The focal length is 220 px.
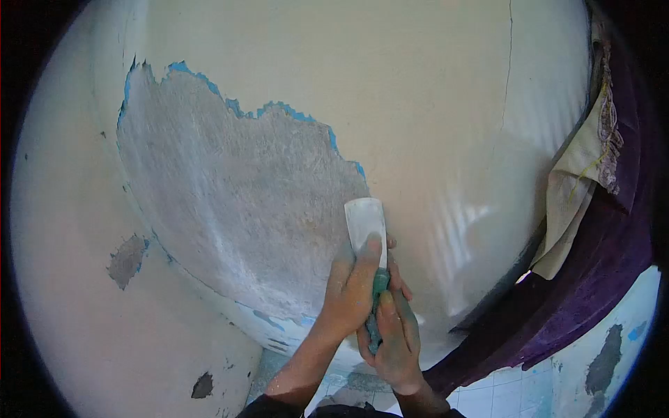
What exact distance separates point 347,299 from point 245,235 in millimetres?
221

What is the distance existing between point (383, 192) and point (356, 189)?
0.094 ft

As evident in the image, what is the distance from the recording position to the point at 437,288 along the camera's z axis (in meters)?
0.313

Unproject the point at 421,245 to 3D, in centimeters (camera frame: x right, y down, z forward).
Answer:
(10.2, 3.6, 25.3)

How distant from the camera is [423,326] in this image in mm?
423

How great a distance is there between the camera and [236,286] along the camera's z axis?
0.514 metres

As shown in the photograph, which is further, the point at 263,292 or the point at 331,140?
the point at 263,292

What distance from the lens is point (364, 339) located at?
209 millimetres

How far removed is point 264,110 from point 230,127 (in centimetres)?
5.3

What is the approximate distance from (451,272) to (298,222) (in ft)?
0.767

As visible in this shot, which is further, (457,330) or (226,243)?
(457,330)

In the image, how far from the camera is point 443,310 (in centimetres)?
36.5

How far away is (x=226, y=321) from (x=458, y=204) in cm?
109.5

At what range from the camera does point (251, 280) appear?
0.455m

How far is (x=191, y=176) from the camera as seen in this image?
0.887ft

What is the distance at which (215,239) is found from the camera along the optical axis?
0.377m

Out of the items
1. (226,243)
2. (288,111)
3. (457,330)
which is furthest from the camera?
(457,330)

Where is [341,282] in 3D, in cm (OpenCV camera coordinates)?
(0.2, 6.4, 20.4)

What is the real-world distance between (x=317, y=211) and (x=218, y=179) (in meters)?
0.148

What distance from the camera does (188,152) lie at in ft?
0.785

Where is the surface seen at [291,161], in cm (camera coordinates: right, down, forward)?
(-5.1, -5.9, 22.1)

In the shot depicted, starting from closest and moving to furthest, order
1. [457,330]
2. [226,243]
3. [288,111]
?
1. [288,111]
2. [226,243]
3. [457,330]
